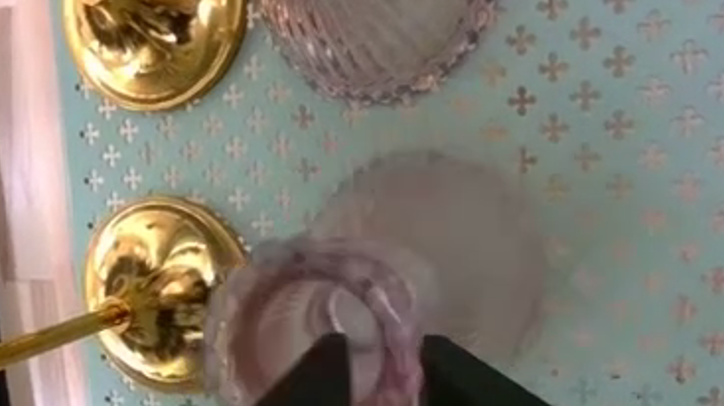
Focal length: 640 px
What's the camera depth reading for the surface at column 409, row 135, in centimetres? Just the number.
22.8
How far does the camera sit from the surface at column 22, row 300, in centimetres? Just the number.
44.3
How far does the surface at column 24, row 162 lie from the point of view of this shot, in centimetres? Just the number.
44.6
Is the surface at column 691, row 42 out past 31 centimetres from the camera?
No
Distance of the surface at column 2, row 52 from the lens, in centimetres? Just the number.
45.0
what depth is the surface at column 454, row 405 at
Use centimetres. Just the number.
8.2
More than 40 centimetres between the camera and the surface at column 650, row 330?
No
